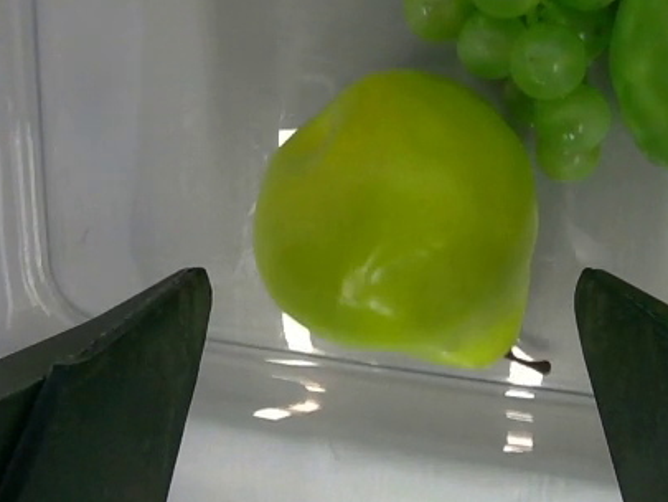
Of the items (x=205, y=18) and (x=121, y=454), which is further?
(x=205, y=18)

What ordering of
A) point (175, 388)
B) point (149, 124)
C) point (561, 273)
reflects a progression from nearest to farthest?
point (175, 388) < point (561, 273) < point (149, 124)

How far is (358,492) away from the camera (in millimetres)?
248

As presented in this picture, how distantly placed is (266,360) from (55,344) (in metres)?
0.139

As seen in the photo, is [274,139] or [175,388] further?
[274,139]

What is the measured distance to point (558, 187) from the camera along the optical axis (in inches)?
7.62

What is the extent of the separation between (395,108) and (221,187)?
0.289 ft

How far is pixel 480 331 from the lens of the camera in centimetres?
16.2

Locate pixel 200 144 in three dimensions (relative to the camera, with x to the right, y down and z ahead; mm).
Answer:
(-45, -36, 221)

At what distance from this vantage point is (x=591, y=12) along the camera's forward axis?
0.145 metres

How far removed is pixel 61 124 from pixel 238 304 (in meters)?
0.088

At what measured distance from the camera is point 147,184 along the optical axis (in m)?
0.230

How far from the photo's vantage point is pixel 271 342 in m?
0.237

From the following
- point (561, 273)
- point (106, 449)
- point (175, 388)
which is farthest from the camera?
point (561, 273)

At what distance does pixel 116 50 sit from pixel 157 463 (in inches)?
5.77

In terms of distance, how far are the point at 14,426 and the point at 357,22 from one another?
0.500ft

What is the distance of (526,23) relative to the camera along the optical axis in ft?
0.489

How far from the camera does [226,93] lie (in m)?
0.213

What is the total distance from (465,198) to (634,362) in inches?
2.09

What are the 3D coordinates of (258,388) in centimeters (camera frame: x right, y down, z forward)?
(-2.7, 5.0, 24.4)

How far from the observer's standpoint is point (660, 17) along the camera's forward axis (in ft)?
0.418

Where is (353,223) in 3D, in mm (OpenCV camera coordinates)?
(5, -6, 149)

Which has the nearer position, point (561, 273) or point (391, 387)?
point (561, 273)
